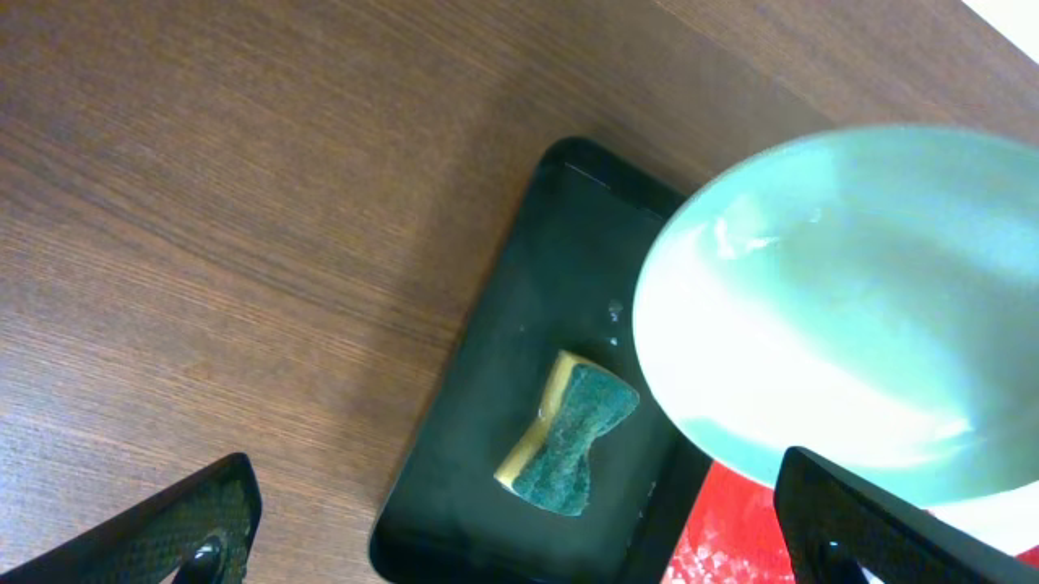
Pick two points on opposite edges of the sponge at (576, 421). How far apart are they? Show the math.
Actual size ≈ 9.2 cm
Endpoints: (533, 503), (605, 369)
Apparent size = √((605 - 533)² + (503 - 369)²) = 152 px
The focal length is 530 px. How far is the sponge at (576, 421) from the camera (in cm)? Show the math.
Depth = focal length · actual size / apparent size = 530 · 9.2 / 152 = 32.1 cm
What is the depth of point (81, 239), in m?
0.267
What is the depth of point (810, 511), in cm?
8.4
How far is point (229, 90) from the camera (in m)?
0.282
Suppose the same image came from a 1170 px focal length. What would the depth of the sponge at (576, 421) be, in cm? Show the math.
Depth = focal length · actual size / apparent size = 1170 · 9.2 / 152 = 70.8 cm
